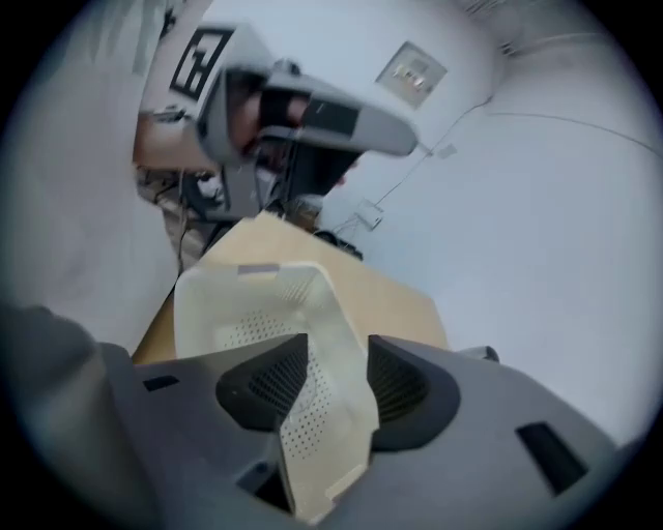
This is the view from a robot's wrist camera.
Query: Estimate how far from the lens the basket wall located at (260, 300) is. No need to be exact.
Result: In this image, the depth of the basket wall located at (260, 300) is roughly 310mm.
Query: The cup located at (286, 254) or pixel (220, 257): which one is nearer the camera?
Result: I don't see any cup in this image.
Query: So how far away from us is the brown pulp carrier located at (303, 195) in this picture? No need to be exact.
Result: The camera can't see the brown pulp carrier from here.
